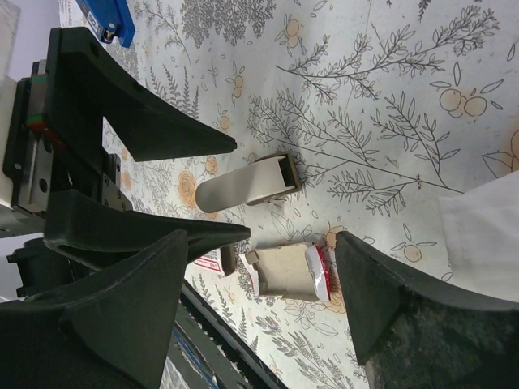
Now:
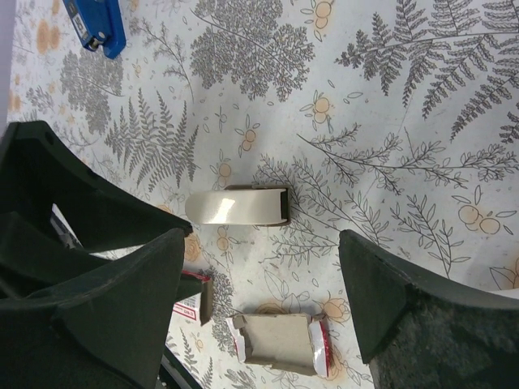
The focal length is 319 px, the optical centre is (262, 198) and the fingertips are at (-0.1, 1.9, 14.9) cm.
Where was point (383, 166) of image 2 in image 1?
[357, 73]
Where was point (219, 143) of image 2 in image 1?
[216, 98]
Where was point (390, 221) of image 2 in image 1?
[373, 131]
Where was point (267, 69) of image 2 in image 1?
[241, 9]
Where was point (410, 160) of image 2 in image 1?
[382, 57]
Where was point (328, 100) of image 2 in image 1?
[297, 20]
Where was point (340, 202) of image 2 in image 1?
[323, 124]
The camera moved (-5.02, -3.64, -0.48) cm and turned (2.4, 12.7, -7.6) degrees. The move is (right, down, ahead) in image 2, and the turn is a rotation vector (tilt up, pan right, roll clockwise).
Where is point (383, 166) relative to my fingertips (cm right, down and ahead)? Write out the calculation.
Same point in image 1: (357, 73)
Lens distortion: small
With the camera's turn undone = (357, 73) rotated by (-2.4, -12.7, 7.6) degrees = (297, 102)
Parallax in x = 297 - 383 = -86 px
Pixels from centre = 297 - 262 = 35 px
Depth = (focal length * move right - pixels from centre * move ahead) / parallax = (319 * (-5.02) - 35 * (-0.48)) / (-86) = (-1601.38 - (-16.8)) / (-86) = -1584.58 / (-86) = 18.4 cm
Right of the camera = (x - centre x) * depth / focal length = (383 - 262) * 18.4 / 319 = 7.0 cm
Down from the camera = (y - centre y) * depth / focal length = (166 - 198) * 18.4 / 319 = -1.8 cm
Offset = (right, down, depth) - fingertips = (7.0, -1.8, 18.4) - (-0.1, 1.9, 14.9) = (7.1, -3.7, 3.5) cm
If I closed now, would that point be between the fingertips? no
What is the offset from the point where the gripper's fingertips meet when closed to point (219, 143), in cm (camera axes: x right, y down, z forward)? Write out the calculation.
Same point in image 1: (216, 98)
Lens distortion: small
With the camera's turn undone = (216, 98) rotated by (-2.4, -12.7, 7.6) degrees = (155, 97)
Parallax in x = 155 - 219 = -64 px
Pixels from centre = 155 - 262 = -107 px
Depth = (focal length * move right - pixels from centre * move ahead) / parallax = (319 * (-5.02) - (-107) * (-0.48)) / (-64) = (-1601.38 - 51.36) / (-64) = -1652.74 / (-64) = 25.8 cm
Right of the camera = (x - centre x) * depth / focal length = (219 - 262) * 25.8 / 319 = -3.5 cm
Down from the camera = (y - centre y) * depth / focal length = (143 - 198) * 25.8 / 319 = -4.4 cm
Offset = (right, down, depth) - fingertips = (-3.5, -4.4, 25.8) - (-0.1, 1.9, 14.9) = (-3.4, -6.3, 10.9) cm
If I closed now, would that point be between the fingertips? no
